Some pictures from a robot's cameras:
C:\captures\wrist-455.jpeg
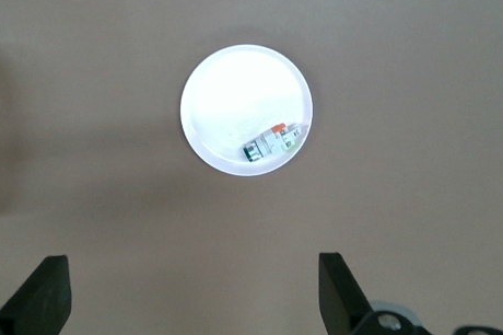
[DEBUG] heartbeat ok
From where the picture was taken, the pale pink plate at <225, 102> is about 24 in away.
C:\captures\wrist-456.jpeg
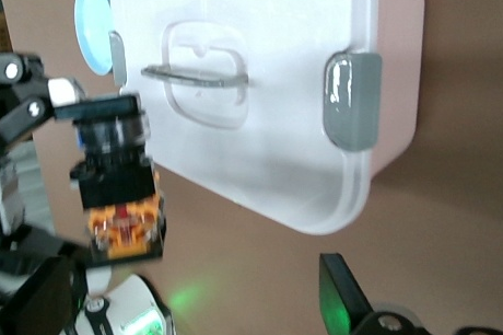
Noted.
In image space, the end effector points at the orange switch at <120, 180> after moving up.
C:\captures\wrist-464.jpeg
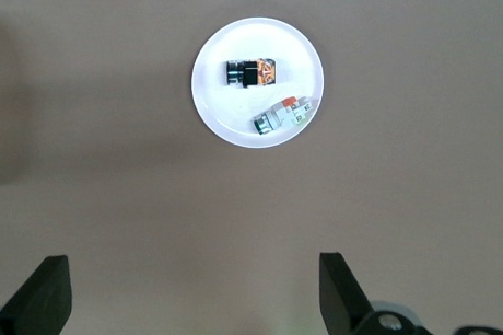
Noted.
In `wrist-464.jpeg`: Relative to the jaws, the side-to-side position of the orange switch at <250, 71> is 2 in right.
